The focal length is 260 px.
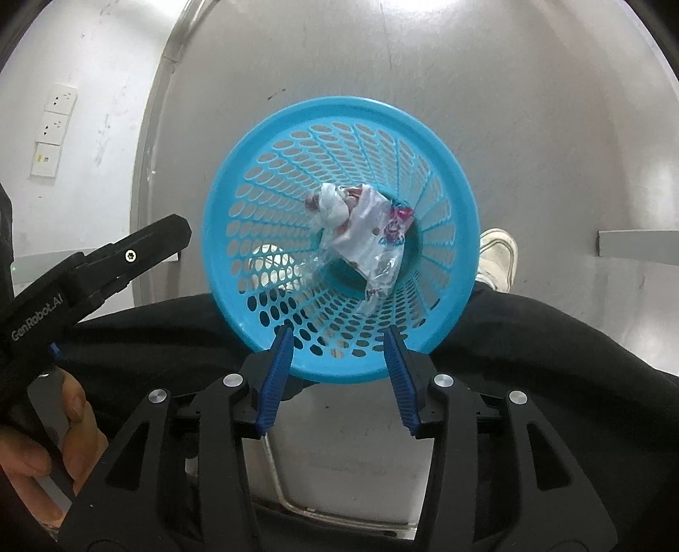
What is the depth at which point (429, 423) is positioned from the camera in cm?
6.1

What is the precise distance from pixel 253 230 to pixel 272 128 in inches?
5.11

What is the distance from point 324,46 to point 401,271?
52.5 cm

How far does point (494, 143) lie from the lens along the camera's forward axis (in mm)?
363

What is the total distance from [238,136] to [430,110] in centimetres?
41.6

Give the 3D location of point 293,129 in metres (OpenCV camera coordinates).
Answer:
(-0.044, -0.142, 0.234)

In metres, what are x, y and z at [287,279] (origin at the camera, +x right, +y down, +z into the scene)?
(-0.070, 0.013, 0.361)

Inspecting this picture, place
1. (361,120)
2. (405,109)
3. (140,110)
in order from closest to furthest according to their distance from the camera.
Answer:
(361,120), (405,109), (140,110)

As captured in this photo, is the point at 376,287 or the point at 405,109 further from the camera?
the point at 405,109

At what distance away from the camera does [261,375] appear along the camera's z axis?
82 millimetres

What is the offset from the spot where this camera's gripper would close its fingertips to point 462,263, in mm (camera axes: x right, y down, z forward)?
(97, -42, 61)

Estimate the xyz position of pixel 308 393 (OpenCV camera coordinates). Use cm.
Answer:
(-6.4, 26.8, 51.8)

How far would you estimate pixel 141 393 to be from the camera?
0.16m

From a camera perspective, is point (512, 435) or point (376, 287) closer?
point (512, 435)

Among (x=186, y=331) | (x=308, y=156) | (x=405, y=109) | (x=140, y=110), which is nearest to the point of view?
(x=186, y=331)

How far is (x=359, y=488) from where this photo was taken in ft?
1.67

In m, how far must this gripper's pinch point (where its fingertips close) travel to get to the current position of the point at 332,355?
0.14

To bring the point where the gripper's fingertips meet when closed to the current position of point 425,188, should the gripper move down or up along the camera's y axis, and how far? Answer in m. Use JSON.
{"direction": "up", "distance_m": 0.123}

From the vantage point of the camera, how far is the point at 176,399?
0.06 meters

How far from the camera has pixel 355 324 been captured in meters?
0.34

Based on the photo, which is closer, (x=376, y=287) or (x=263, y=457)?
(x=376, y=287)

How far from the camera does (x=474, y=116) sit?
1.204 feet

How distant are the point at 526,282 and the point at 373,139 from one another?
0.36m

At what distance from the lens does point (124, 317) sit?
0.639ft

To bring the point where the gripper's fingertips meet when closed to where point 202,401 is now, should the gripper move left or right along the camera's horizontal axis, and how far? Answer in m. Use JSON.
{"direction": "left", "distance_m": 0.041}

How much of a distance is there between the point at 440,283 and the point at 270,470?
0.72 metres

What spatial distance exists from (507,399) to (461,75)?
0.55 metres
